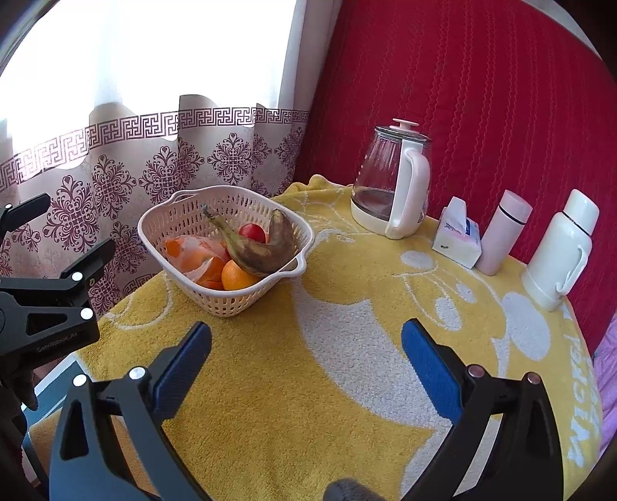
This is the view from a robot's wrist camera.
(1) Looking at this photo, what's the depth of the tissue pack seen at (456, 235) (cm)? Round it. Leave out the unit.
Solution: 36
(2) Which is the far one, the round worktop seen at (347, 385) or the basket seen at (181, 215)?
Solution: basket
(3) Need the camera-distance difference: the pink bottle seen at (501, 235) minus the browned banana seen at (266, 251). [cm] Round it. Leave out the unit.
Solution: 11
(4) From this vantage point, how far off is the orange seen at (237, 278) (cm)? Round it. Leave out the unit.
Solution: 21
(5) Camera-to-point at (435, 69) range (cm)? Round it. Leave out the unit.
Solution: 57
